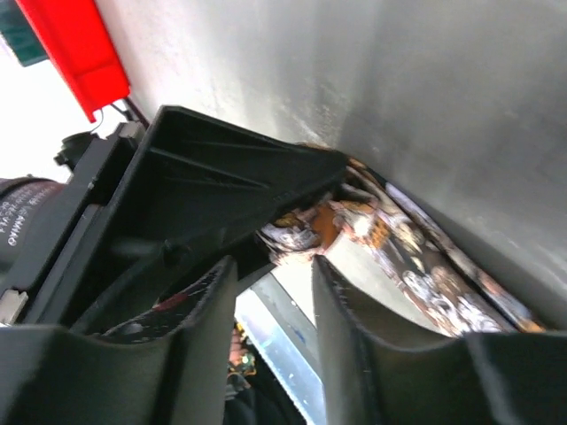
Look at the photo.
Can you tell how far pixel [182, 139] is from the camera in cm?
~14.9 centimetres

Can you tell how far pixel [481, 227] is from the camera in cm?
~11.4 centimetres

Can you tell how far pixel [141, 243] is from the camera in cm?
~11.5 centimetres

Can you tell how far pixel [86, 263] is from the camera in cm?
~10.1 centimetres

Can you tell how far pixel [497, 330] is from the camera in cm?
~12.1 centimetres

